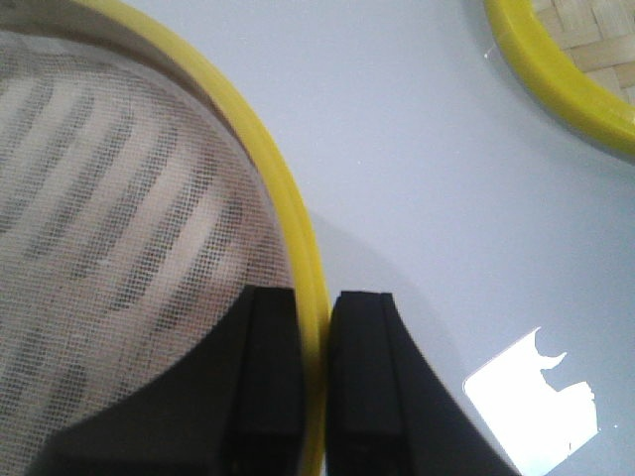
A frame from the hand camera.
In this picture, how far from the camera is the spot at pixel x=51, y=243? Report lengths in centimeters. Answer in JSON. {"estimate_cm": 15.2}
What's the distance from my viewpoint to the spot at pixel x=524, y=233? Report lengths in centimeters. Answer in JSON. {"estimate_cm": 24.7}
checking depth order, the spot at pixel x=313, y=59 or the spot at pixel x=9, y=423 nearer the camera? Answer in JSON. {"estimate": "spot at pixel x=9, y=423"}
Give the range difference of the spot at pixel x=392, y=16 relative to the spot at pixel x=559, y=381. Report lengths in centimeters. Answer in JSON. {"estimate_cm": 4.3}
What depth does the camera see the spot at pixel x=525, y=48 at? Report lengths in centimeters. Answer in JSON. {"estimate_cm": 25.0}
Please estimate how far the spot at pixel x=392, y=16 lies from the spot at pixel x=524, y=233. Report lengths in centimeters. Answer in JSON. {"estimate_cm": 13.9}
